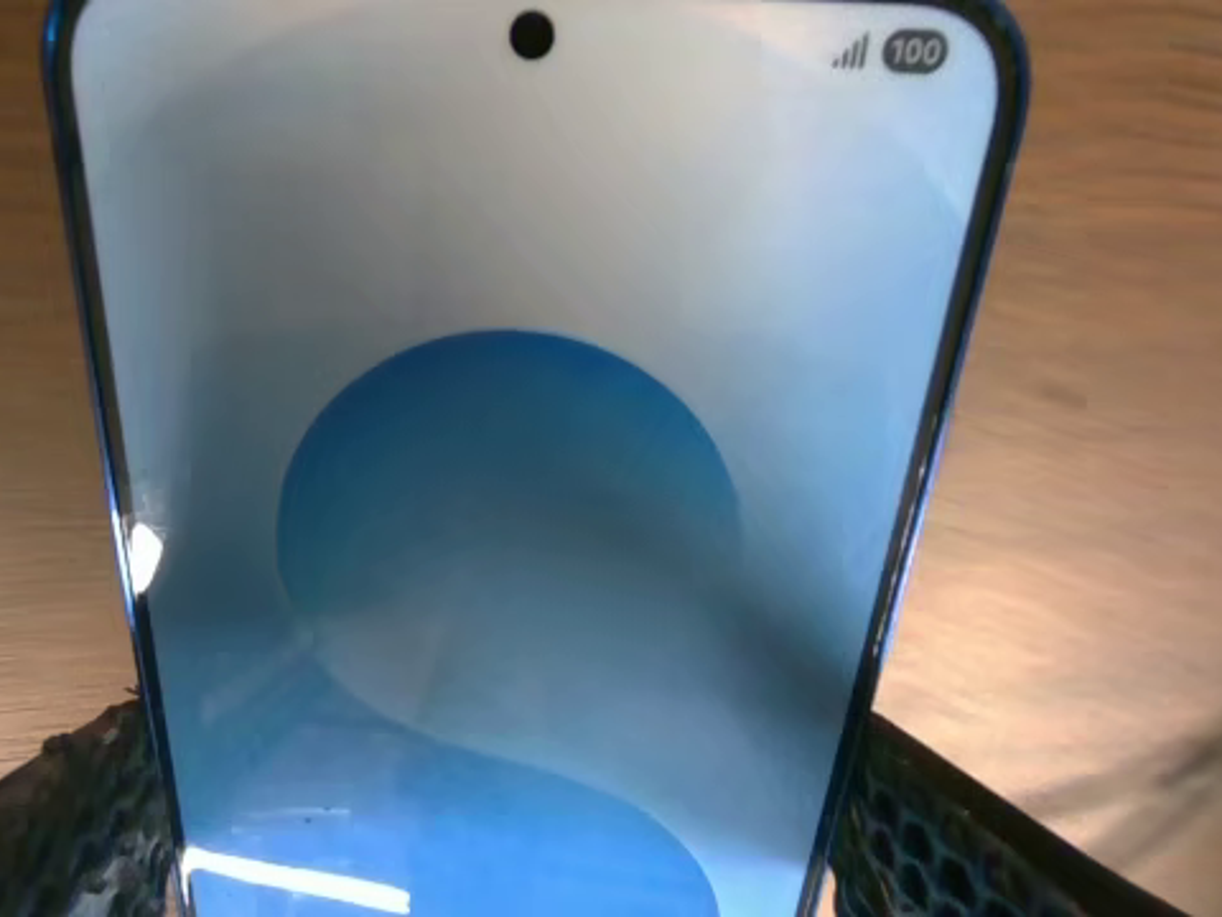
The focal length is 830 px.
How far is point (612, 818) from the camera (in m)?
0.089
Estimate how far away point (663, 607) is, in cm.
8.0
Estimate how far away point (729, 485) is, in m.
0.076
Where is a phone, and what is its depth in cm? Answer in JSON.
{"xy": [530, 263], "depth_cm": 6.9}
